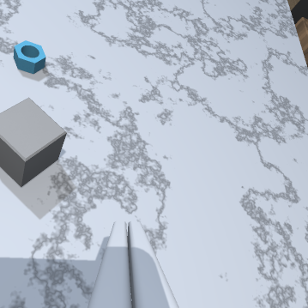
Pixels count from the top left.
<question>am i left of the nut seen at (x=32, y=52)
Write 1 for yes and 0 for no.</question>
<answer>0</answer>
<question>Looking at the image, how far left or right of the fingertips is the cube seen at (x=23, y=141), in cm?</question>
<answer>5.1 cm left</answer>
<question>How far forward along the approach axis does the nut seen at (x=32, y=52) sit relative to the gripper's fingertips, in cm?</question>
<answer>approx. 12.7 cm</answer>
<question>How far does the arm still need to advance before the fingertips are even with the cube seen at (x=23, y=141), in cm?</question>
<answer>approx. 3.4 cm</answer>
